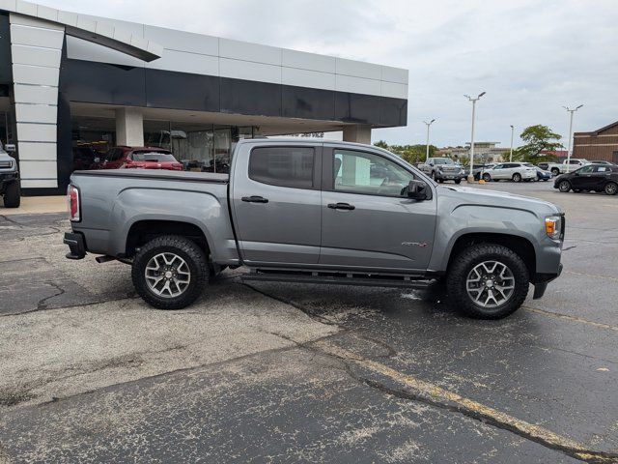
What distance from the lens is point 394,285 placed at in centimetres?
551

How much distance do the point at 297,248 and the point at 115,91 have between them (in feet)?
55.1

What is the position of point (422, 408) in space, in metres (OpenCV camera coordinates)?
(0.79, 1.22, 3.55)

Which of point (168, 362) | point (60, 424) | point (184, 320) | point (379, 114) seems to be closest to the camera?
point (60, 424)

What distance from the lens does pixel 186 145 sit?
29469 millimetres

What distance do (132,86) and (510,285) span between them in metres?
18.2

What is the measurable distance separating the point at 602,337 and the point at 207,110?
63.9 feet

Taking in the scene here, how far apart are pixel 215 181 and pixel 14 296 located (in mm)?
2798

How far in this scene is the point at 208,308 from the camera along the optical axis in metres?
5.79

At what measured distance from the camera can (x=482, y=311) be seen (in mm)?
5500

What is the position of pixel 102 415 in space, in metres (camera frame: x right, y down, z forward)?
(-1.36, 1.21, 3.39)

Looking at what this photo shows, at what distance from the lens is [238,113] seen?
22.9m

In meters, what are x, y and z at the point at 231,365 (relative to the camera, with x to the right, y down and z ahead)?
(-0.64, 1.10, 4.22)

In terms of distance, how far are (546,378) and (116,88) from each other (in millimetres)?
19331

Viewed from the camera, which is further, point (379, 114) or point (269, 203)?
point (379, 114)

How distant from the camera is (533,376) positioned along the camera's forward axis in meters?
4.12

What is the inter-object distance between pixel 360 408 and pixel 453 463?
79cm

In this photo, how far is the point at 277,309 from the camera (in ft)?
19.1

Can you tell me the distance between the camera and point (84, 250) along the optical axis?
571 cm

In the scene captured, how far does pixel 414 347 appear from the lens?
4719 millimetres

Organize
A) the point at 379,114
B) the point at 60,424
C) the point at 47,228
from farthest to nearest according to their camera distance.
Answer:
the point at 379,114, the point at 47,228, the point at 60,424

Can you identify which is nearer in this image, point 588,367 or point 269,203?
point 588,367

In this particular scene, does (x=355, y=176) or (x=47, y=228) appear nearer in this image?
(x=355, y=176)
